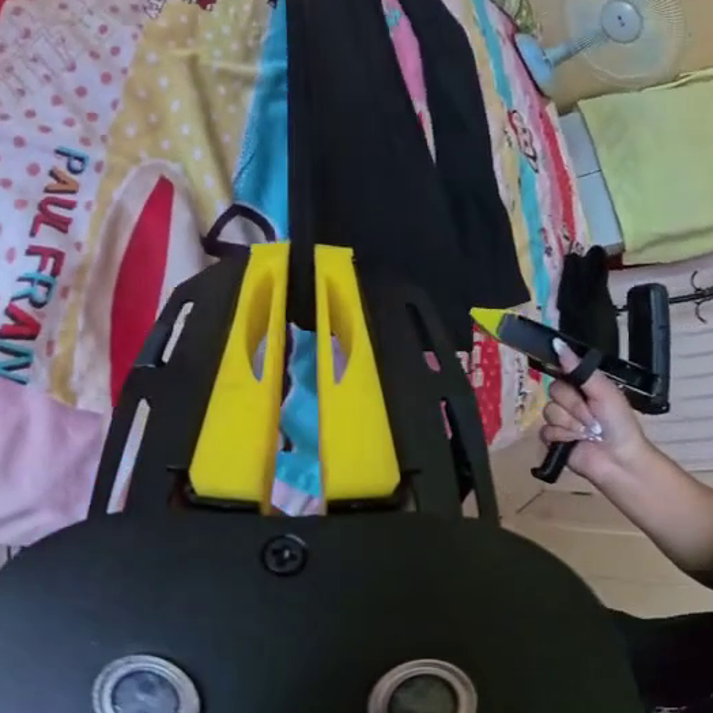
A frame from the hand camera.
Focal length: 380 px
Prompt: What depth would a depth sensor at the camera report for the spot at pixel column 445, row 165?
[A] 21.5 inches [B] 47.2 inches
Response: A

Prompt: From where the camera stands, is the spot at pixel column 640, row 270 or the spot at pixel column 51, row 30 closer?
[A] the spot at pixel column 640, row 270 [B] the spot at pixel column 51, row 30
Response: B

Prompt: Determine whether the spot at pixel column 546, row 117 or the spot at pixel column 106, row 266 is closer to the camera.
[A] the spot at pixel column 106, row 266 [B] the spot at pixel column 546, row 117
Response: A

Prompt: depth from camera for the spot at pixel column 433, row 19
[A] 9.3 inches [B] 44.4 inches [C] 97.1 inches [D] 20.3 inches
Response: D

